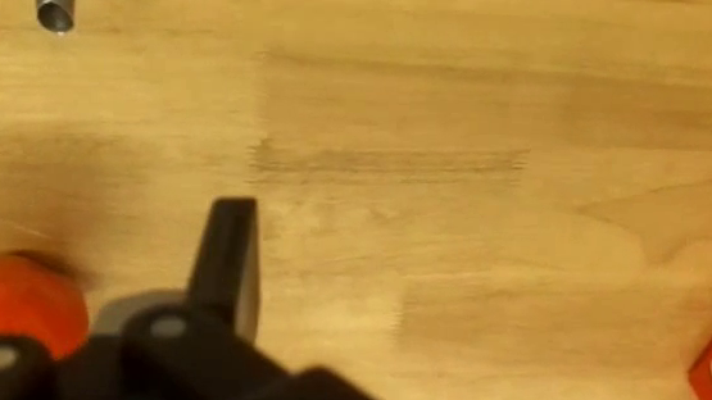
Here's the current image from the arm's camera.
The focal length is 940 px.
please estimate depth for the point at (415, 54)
roughly 42.5 cm
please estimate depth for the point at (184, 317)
roughly 11.5 cm
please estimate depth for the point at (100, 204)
roughly 45.3 cm
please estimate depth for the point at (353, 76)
roughly 42.8 cm
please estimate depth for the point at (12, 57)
roughly 40.6 cm
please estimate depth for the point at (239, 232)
roughly 14.1 cm
